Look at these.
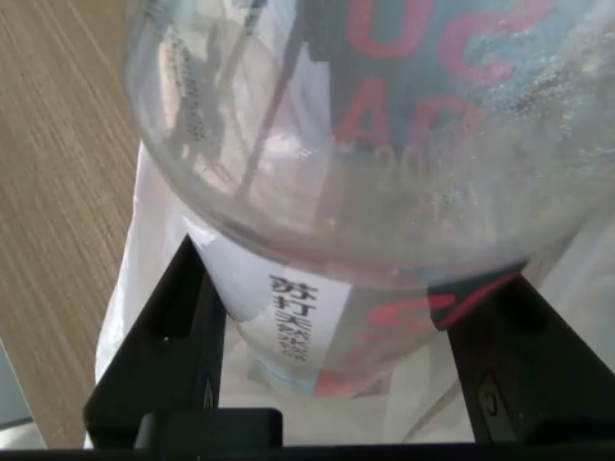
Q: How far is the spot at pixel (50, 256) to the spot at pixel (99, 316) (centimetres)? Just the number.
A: 5.1
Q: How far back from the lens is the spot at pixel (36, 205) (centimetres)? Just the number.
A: 26.4
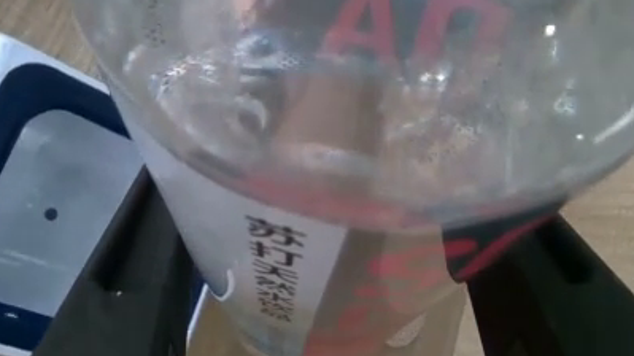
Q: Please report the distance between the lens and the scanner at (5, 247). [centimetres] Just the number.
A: 16.7
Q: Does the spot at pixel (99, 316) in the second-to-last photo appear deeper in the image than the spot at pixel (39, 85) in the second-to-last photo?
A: no
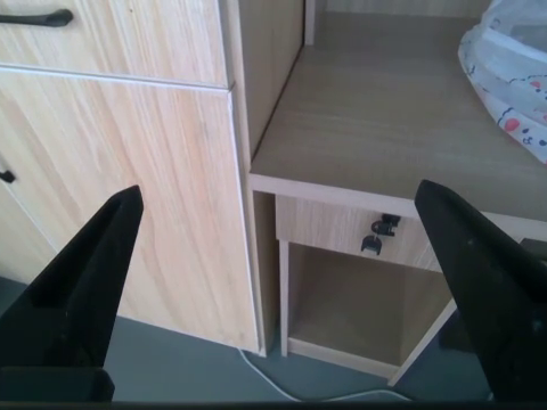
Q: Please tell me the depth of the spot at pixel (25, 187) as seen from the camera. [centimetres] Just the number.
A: 58.2
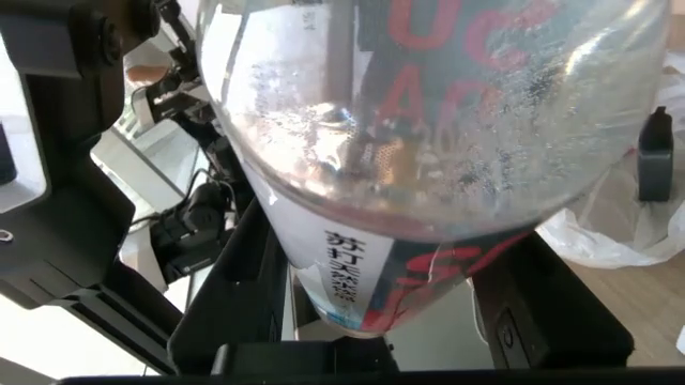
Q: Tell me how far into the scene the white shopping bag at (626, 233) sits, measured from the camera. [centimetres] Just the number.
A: 52.5
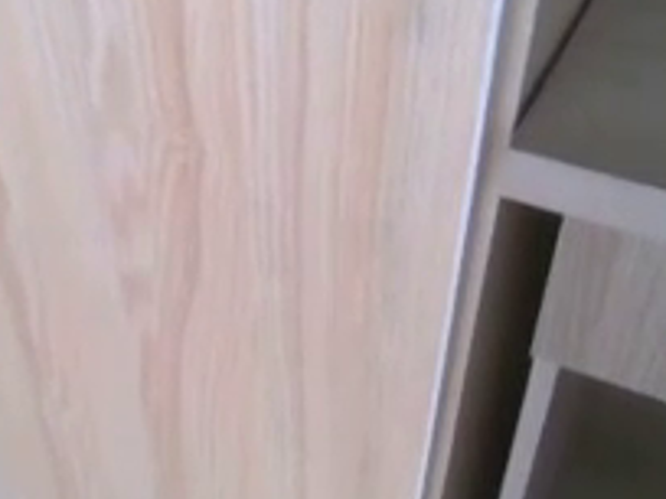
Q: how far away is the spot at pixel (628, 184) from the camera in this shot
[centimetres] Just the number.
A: 48.7
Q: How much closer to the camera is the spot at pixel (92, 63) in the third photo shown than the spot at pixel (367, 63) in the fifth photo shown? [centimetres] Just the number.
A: 11.9
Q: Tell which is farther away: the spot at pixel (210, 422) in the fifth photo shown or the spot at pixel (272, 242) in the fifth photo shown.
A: spot at pixel (210, 422) in the fifth photo shown
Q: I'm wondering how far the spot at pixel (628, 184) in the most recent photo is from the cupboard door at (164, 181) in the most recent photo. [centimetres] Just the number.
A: 24.4
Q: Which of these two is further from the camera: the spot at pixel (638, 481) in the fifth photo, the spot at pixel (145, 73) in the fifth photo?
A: spot at pixel (638, 481) in the fifth photo
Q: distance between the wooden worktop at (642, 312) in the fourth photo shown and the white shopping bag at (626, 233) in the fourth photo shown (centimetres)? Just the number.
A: 12.2
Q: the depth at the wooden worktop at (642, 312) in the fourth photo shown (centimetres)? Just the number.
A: 45.8
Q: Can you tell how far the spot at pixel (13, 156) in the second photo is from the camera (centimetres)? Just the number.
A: 16.9
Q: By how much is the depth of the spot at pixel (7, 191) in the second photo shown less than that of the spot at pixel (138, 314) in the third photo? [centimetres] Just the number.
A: 73.5
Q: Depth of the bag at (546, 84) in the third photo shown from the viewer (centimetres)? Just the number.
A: 43.1
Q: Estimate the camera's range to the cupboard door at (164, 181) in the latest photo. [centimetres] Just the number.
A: 59.4
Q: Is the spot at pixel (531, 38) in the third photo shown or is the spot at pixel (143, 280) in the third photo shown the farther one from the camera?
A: spot at pixel (143, 280) in the third photo shown
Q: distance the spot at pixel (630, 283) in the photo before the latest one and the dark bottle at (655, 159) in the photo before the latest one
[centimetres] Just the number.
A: 18.1
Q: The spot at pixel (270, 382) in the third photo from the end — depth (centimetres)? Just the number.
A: 93.2
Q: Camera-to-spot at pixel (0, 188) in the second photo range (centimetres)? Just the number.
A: 16.6
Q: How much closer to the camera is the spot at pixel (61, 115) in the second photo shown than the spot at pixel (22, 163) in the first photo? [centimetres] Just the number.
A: 9.4
